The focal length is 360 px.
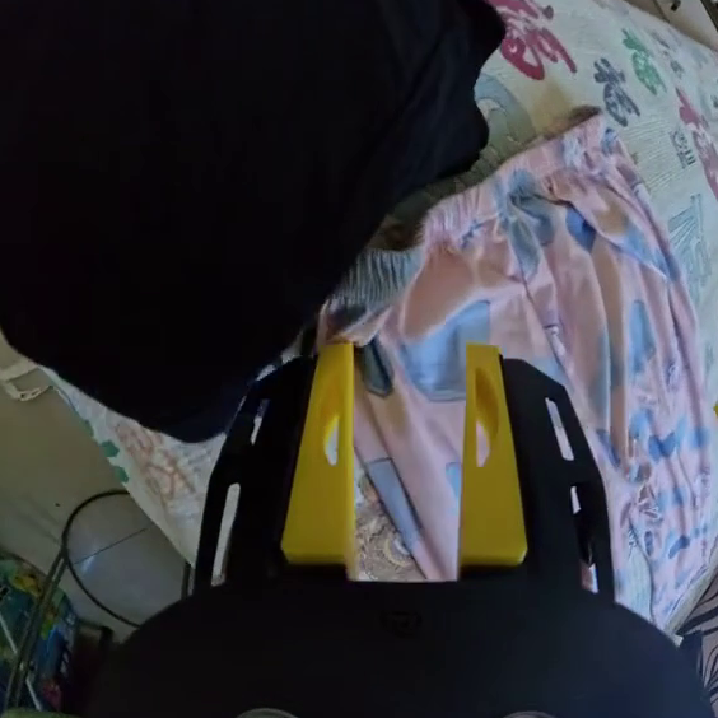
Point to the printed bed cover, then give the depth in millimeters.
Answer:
[610,57], 273 millimeters

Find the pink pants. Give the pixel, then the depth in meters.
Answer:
[586, 312], 0.261 meters

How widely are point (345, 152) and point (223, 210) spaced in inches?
2.06

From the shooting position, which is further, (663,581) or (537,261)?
(663,581)

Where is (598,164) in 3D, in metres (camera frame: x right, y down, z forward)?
(0.217, -0.179, 0.248)

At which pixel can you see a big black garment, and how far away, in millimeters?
(204, 71), 93 millimeters

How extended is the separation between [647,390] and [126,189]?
465 mm

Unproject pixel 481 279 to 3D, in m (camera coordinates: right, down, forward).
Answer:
(0.083, -0.054, 0.229)

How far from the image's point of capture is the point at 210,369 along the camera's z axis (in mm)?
143

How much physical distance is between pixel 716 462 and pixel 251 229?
863 mm

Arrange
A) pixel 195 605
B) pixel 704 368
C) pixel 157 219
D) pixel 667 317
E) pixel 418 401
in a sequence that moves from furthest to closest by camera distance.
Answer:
pixel 704 368
pixel 667 317
pixel 418 401
pixel 157 219
pixel 195 605

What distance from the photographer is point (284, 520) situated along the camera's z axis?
7.1 centimetres

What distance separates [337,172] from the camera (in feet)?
0.416

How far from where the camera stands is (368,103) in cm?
12.2

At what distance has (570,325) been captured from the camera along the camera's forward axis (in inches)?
10.27

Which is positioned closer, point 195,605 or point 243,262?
point 195,605

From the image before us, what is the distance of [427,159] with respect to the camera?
14.6cm

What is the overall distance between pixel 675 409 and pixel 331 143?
51.5cm

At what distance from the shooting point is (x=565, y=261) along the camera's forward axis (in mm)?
249

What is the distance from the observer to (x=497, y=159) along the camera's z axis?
23.9 centimetres
